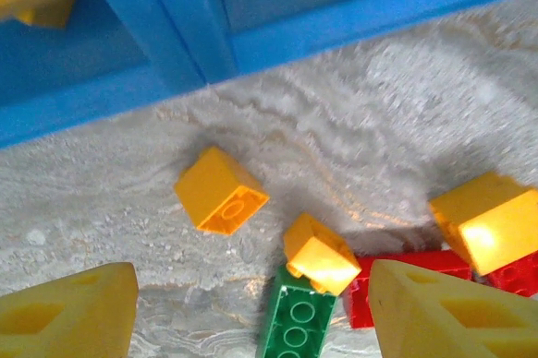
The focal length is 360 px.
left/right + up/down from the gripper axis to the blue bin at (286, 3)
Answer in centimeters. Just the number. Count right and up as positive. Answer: (1.7, 5.9)
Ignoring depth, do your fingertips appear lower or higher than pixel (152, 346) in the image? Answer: higher
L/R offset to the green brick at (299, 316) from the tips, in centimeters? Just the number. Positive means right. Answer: 2.6
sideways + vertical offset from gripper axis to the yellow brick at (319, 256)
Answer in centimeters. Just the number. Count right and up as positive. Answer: (3.3, -5.3)
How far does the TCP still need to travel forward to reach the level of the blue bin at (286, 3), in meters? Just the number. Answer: 0.121
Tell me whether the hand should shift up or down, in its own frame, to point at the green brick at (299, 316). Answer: down
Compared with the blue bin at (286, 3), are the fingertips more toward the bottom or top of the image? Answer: bottom
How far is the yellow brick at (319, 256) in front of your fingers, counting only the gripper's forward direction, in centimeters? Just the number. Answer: 6.8
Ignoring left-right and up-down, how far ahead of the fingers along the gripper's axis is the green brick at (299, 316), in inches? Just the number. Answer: 2.7
